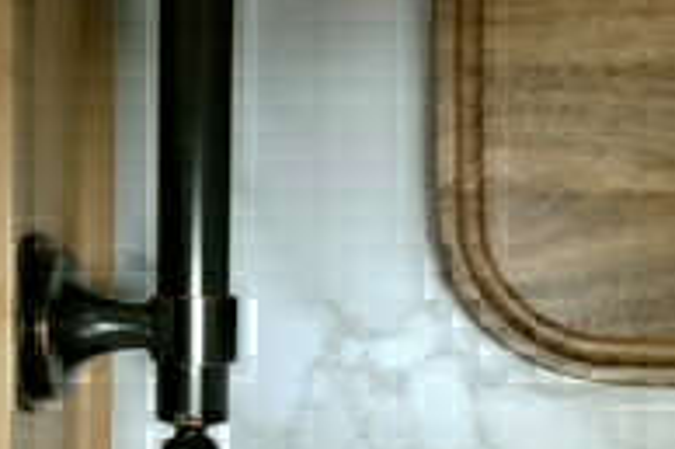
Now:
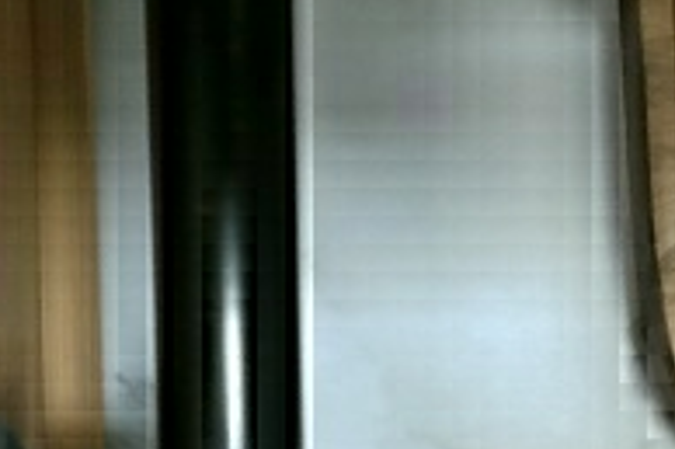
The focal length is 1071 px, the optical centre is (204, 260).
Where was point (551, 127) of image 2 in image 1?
[390, 110]
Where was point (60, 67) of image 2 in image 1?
[100, 60]
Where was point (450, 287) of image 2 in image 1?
[327, 203]
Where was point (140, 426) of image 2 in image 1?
[138, 275]
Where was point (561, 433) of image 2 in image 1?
[387, 292]
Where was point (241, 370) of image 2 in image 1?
[200, 221]
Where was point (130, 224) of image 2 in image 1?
[136, 157]
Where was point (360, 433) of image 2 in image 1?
[269, 289]
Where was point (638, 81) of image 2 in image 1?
[436, 86]
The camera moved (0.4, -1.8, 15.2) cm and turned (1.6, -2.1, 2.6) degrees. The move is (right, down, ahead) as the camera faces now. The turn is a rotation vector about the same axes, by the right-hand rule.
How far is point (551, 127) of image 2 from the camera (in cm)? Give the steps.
In image 1: (390, 110)
Lens distortion: small
Without the rotation = (390, 110) rotated by (-1.6, 2.1, -2.6) degrees = (424, 130)
Disparity in x = 424 - 551 = -127 px
Pixels from centre = 424 - 204 = 220 px
Depth = (focal length · move right - pixels from centre · move ahead) / disparity = (1071 · 0.4 - 220 · 15.2) / (-127) = (428.4 - 3344) / (-127) = -2915.6 / (-127) = 23.0 cm
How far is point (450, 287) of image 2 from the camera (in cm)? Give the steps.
In image 1: (327, 203)
Lens distortion: small
Without the rotation = (327, 203) rotated by (-1.6, 2.1, -2.6) degrees = (365, 226)
Disparity in x = 365 - 450 = -85 px
Pixels from centre = 365 - 204 = 161 px
Depth = (focal length · move right - pixels from centre · move ahead) / disparity = (1071 · 0.4 - 161 · 15.2) / (-85) = (428.4 - 2447.2) / (-85) = -2018.8 / (-85) = 23.8 cm
